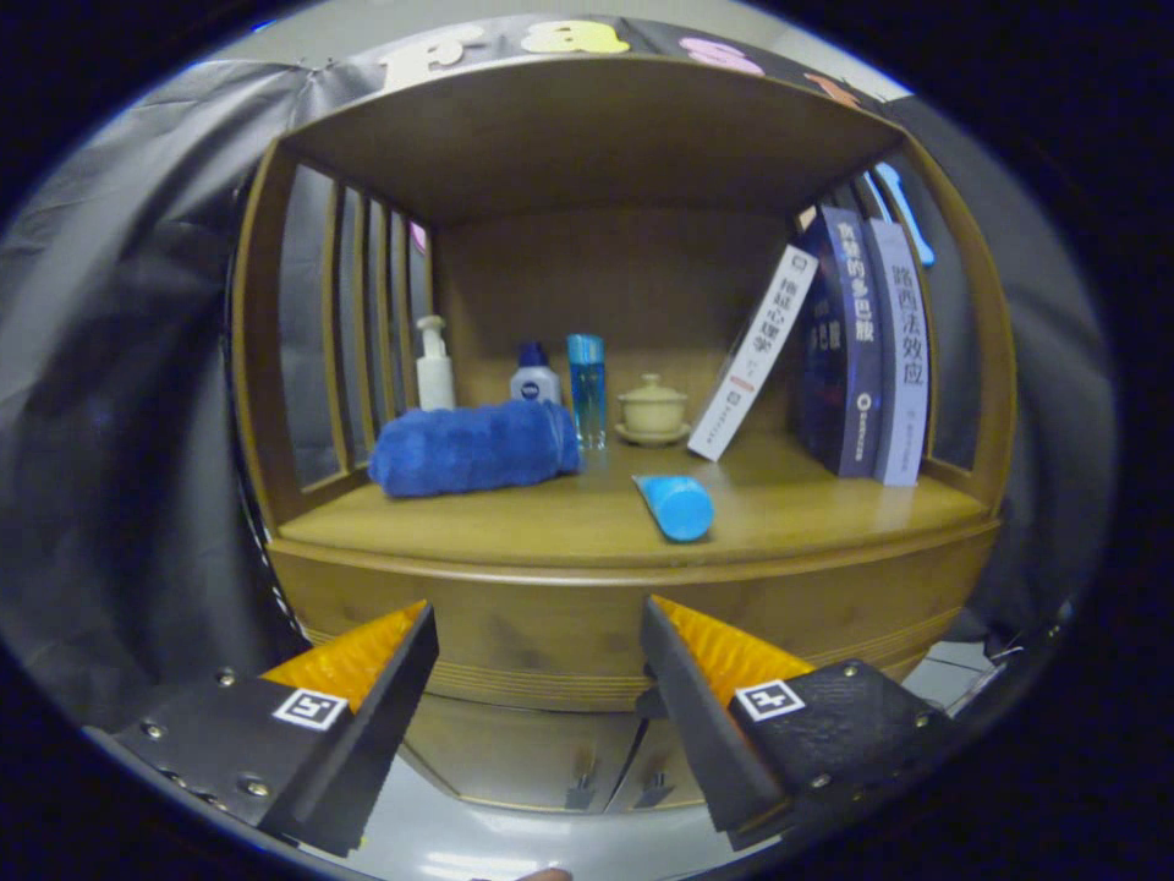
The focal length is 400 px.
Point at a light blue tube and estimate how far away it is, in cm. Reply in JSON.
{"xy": [676, 505], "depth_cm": 19.2}
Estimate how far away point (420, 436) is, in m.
0.30
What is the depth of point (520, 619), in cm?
19.7
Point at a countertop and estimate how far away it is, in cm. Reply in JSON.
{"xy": [824, 508], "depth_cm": 21.3}
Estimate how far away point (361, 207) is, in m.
0.32
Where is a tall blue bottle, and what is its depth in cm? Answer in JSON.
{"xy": [586, 388], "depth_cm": 43.9}
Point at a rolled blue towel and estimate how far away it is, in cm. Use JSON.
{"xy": [472, 447], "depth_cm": 29.7}
